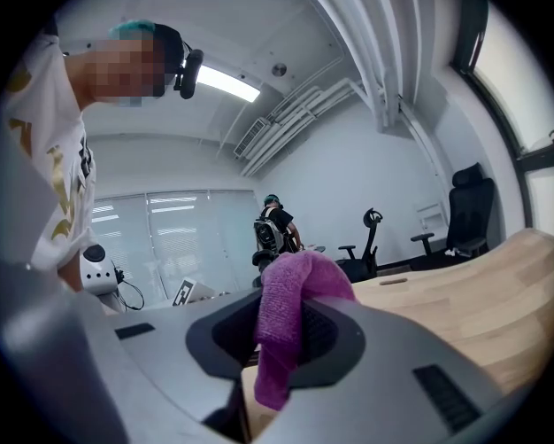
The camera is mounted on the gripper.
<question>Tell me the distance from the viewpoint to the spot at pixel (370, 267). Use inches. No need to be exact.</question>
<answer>approximately 47 inches</answer>
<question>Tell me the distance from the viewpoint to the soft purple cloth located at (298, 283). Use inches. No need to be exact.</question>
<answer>approximately 3 inches</answer>
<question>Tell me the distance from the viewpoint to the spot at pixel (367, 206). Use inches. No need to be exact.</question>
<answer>approximately 69 inches</answer>
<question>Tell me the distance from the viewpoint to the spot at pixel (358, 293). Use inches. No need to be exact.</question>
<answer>approximately 18 inches</answer>
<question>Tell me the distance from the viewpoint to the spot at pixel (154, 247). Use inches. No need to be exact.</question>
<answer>approximately 63 inches</answer>
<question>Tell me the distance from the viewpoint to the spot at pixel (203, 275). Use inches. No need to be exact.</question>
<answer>approximately 77 inches</answer>
